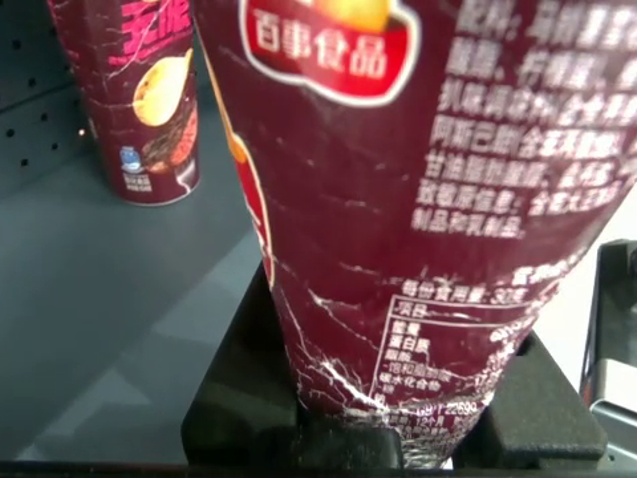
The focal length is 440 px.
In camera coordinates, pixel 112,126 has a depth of 10 in.
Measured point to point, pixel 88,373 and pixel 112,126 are 6 in apart.
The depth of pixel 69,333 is 10 in.
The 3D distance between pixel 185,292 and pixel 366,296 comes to 10 in.
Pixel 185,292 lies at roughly 11 in from the camera.
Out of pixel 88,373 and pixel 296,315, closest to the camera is pixel 296,315.
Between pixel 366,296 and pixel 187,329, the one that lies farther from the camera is pixel 187,329.
